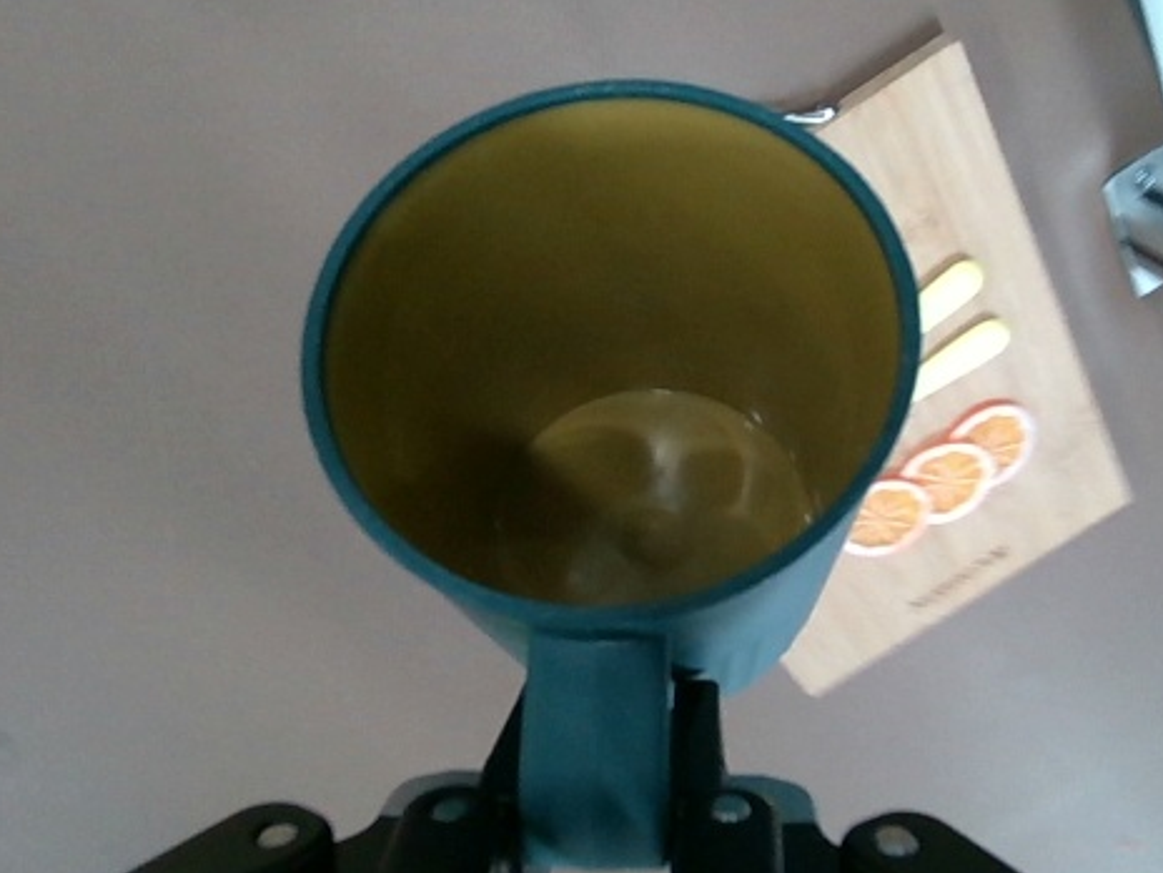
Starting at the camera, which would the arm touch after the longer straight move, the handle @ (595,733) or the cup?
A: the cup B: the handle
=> A: the cup
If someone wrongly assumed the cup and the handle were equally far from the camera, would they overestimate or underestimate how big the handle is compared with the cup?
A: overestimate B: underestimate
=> A: overestimate
